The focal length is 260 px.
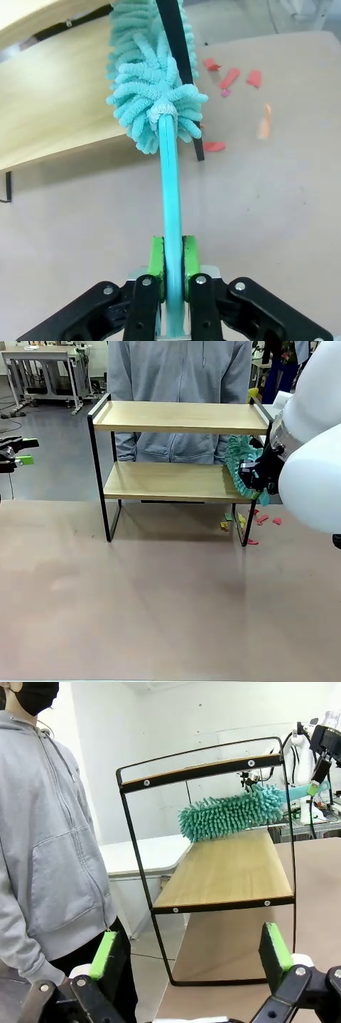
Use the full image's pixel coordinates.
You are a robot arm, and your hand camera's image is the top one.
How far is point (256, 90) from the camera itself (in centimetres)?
43.5

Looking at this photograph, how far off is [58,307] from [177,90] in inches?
17.71

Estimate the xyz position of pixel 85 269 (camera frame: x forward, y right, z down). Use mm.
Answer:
(412, -150, 175)

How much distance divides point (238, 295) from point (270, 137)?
0.364 metres

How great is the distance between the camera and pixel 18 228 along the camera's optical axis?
44.6cm

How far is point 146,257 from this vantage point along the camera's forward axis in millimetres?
403

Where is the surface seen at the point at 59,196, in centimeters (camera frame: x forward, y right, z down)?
(44.7, -20.6, 4.8)

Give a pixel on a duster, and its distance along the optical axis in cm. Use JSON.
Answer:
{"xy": [152, 93], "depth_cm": 14.8}

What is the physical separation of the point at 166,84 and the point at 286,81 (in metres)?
0.373

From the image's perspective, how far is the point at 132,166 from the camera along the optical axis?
438mm

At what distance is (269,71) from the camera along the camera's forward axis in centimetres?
44.0

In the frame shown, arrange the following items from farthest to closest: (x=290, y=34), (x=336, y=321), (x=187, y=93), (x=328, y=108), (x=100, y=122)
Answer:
(x=290, y=34) → (x=328, y=108) → (x=336, y=321) → (x=100, y=122) → (x=187, y=93)

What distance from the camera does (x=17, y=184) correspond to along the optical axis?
0.468 metres

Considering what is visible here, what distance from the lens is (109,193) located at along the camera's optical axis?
0.434 meters

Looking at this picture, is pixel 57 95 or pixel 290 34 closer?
pixel 57 95

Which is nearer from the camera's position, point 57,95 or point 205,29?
point 57,95

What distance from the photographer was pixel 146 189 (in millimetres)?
427

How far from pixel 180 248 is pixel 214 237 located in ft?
0.918
